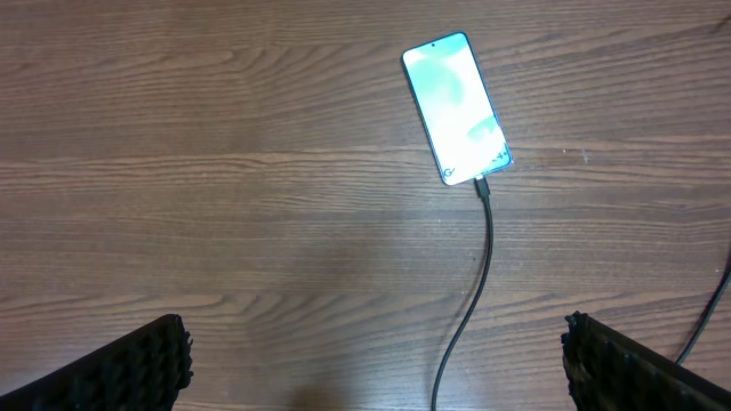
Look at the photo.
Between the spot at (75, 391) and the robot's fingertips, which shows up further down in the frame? the spot at (75, 391)
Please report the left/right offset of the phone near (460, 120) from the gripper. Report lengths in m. right: 0.101 meters
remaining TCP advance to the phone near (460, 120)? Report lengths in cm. approximately 32.8 centimeters
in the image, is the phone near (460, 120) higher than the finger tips yes
